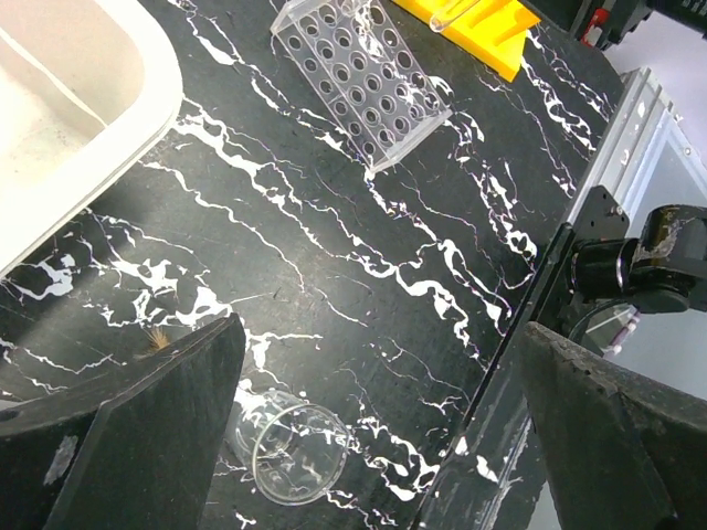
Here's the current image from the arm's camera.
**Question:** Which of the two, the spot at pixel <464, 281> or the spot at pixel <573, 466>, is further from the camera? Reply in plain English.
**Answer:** Looks like the spot at pixel <464, 281>.

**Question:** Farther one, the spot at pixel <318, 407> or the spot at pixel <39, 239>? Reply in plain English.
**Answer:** Looks like the spot at pixel <318, 407>.

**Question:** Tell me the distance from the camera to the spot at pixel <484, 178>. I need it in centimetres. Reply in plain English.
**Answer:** It's 44.5 cm away.

